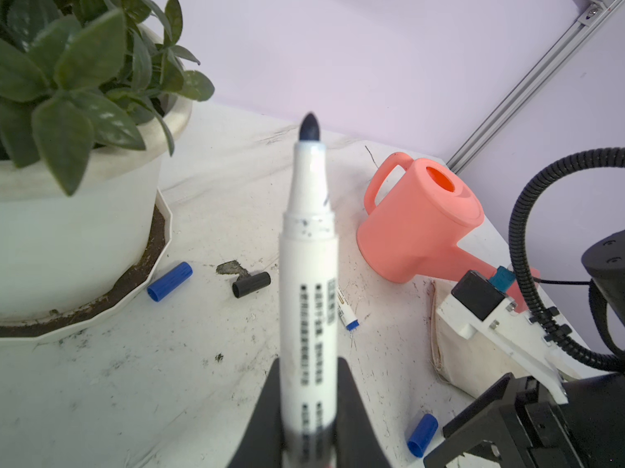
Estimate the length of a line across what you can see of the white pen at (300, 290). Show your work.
Real size ≈ 1.1 cm
Endpoints: (279, 290), (336, 290)
Apparent size = 336 - 279 = 57 px
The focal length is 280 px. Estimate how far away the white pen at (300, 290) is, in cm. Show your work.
Distance from the camera = focal length * real size / apparent size = 280 * 1.1 / 57 = 5.4 cm
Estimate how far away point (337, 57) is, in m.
0.435
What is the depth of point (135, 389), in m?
0.184
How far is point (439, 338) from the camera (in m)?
0.320
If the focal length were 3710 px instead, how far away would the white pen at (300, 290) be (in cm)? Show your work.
Distance from the camera = focal length * real size / apparent size = 3710 * 1.1 / 57 = 71.6 cm
